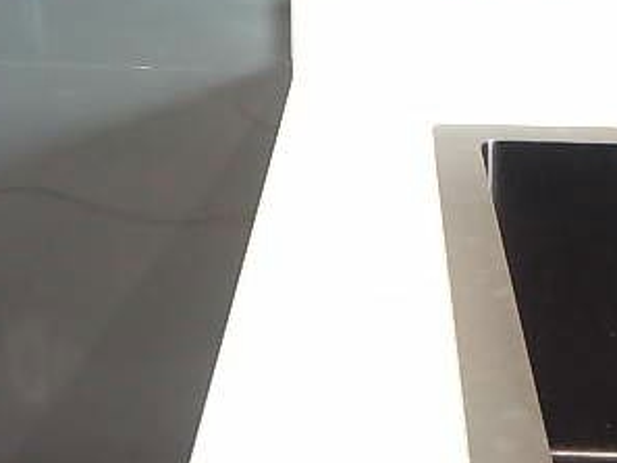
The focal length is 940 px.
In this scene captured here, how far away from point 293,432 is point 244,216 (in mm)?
391

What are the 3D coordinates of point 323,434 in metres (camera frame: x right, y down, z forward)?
(0.004, 0.059, 0.279)

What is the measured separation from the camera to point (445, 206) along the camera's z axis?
40.7 centimetres

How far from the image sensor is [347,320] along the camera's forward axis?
33.3 cm

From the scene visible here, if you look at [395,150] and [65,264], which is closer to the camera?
[395,150]

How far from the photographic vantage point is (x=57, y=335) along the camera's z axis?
70.7 cm

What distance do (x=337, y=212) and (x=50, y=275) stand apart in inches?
13.28

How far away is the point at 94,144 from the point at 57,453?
259mm

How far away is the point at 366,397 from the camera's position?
29.5 centimetres

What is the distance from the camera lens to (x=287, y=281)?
0.36 metres

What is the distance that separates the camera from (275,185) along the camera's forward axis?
17.20 inches

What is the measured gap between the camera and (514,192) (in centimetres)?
48.3

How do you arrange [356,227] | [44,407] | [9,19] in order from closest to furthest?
[356,227] < [9,19] < [44,407]

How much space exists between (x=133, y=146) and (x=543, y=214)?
0.29 m

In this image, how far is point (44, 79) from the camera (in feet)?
2.04

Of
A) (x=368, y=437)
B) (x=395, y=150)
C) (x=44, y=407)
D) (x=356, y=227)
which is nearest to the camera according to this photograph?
(x=368, y=437)

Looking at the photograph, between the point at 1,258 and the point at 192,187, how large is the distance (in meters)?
0.14

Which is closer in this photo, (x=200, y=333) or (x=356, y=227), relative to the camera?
(x=356, y=227)

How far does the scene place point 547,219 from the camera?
48.9 cm

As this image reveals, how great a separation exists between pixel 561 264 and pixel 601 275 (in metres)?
0.02

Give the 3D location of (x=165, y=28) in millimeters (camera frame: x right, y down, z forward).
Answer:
(-91, -130, 604)

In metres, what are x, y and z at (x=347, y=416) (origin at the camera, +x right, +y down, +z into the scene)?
(0.012, 0.055, 0.287)
